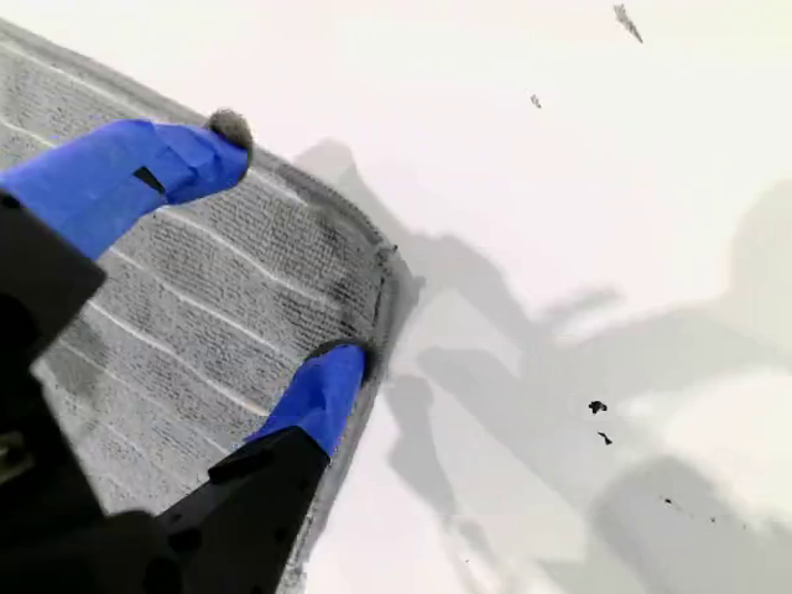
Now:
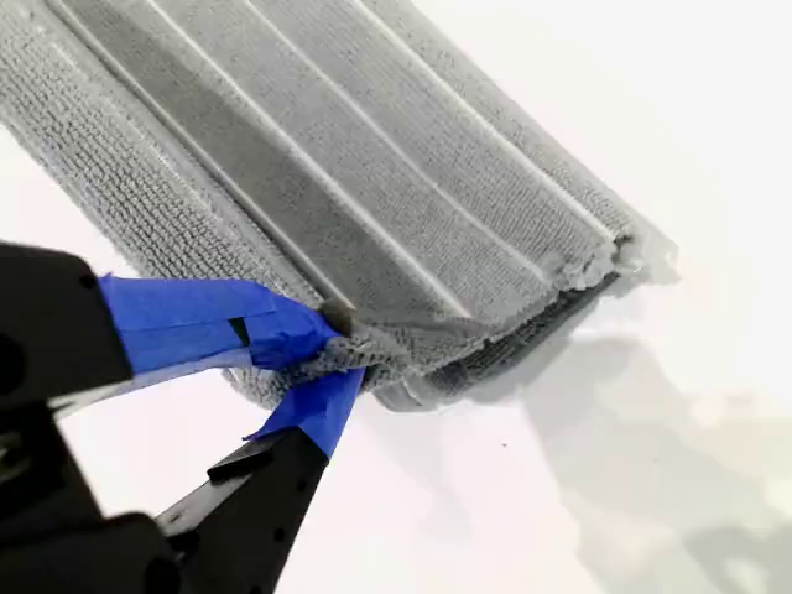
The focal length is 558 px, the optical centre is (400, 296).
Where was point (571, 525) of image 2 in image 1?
out of view
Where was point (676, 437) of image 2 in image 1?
out of view
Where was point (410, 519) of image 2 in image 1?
out of view
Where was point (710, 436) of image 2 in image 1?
out of view
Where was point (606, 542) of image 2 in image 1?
out of view
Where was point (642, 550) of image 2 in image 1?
out of view
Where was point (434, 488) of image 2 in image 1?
out of view
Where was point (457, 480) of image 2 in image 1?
out of view
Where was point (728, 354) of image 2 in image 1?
out of view
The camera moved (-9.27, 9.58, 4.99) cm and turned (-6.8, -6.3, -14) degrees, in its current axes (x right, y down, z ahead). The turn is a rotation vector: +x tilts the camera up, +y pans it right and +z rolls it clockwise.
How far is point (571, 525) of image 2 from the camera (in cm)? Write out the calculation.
Same point in image 1: out of view, so can't triangulate
Depth by eye ~ 19.0 cm
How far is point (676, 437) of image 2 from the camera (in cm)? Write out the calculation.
Same point in image 1: out of view, so can't triangulate
Depth by eye ~ 16.6 cm
